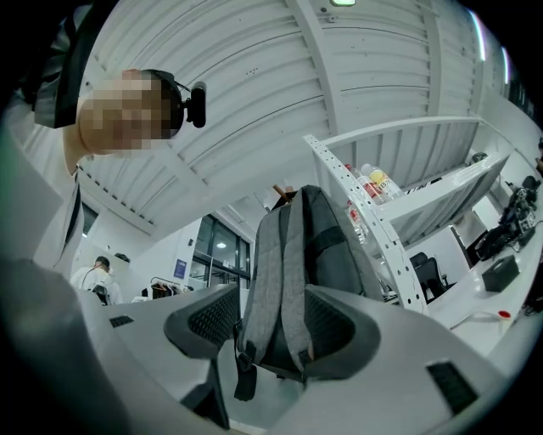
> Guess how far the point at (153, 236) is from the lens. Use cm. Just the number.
229.5
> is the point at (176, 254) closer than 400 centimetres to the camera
yes
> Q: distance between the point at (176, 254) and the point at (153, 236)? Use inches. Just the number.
28.5
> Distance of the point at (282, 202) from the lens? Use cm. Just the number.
44.7
